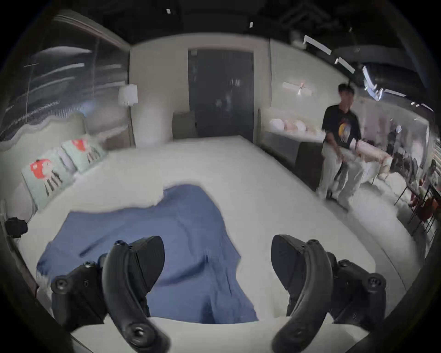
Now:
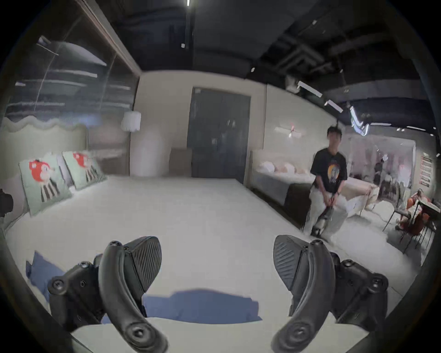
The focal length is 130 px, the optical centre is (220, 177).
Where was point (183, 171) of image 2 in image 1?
[187, 133]
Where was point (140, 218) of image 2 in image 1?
[137, 184]
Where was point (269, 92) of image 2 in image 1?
[273, 47]
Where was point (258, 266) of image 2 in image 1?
[258, 230]
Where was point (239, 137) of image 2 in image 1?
[244, 94]
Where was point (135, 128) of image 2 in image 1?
[134, 101]
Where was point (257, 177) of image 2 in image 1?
[267, 135]
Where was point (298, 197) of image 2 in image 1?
[309, 156]
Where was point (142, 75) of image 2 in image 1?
[132, 48]
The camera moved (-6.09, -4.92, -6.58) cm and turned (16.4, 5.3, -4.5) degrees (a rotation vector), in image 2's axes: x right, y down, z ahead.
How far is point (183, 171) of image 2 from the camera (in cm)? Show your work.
Same point in image 1: (187, 133)
Lens distortion: small
Without the rotation = (187, 133) rotated by (-16.4, -5.3, 4.5) degrees = (178, 168)
Disparity in x = 178 - 183 = -5 px, too small to triangulate
Estimated depth: about 202.4 cm
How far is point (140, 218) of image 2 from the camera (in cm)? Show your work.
Same point in image 1: (137, 184)
Lens distortion: too large to triangulate
Estimated depth: about 52.9 cm
